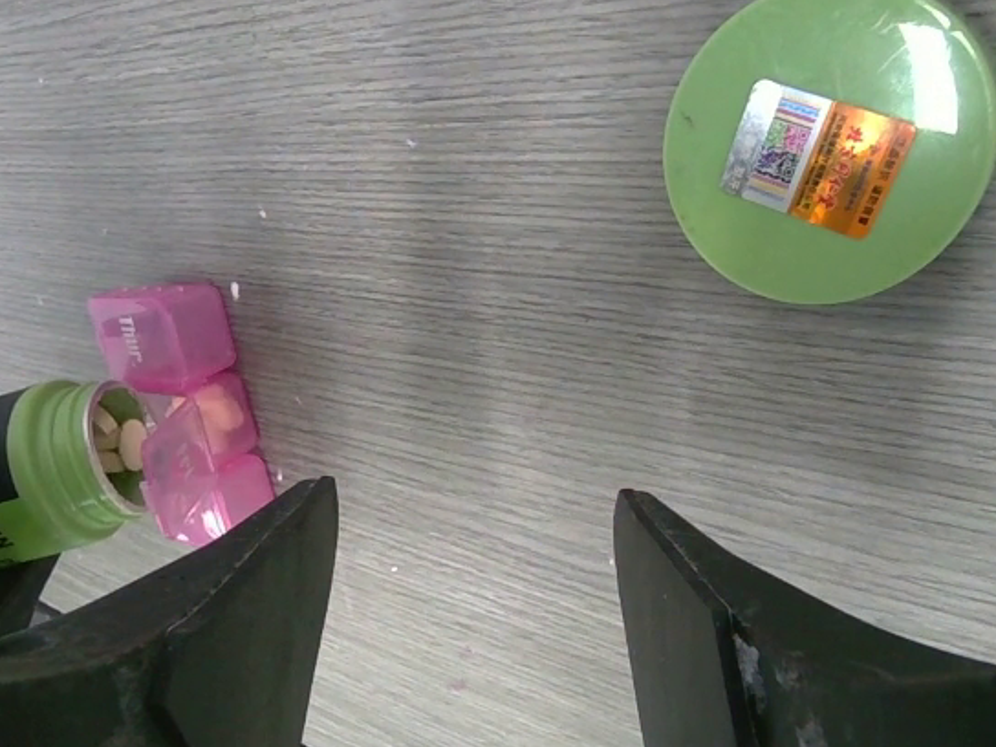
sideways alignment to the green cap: Right 0.056 metres.
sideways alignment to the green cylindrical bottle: Left 0.127 metres.
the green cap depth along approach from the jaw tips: 0.027 metres.
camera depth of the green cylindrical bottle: 0.212 metres.
